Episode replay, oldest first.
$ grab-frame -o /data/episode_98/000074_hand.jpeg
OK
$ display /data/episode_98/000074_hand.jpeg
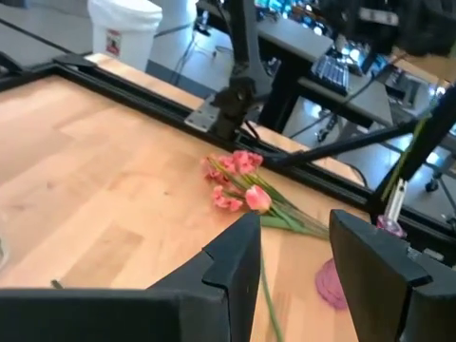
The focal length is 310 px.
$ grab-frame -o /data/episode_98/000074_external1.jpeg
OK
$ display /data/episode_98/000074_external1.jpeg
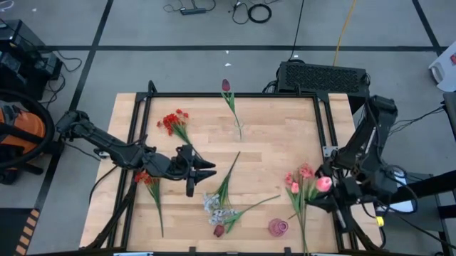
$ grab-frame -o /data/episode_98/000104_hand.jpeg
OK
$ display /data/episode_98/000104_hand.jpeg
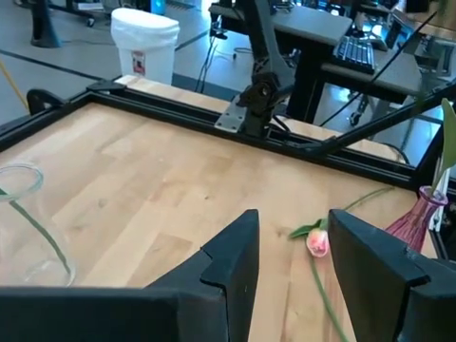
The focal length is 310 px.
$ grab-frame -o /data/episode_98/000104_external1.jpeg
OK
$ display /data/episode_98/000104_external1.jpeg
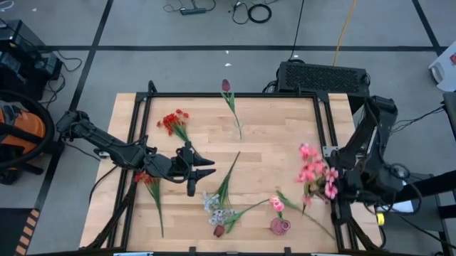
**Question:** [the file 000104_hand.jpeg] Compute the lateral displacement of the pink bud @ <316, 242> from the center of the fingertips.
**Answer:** 2.7 inches to the right.

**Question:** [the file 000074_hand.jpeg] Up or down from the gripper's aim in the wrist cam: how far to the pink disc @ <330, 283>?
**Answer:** 10.1 inches down.

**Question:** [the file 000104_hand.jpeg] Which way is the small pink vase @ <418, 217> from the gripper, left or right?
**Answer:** Right.

